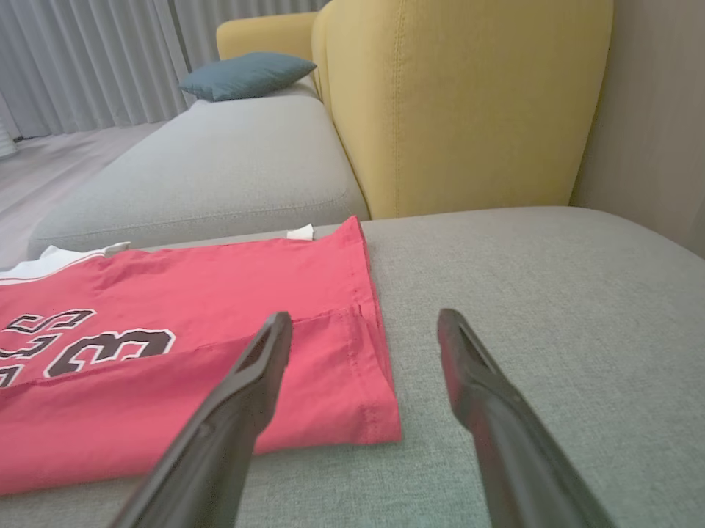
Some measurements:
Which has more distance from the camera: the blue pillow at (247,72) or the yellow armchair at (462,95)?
the blue pillow
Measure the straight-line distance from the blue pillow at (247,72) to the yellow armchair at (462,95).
roughly 131.9 centimeters
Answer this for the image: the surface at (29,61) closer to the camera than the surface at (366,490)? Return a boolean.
false
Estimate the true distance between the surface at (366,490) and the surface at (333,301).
roughly 13.3 centimeters
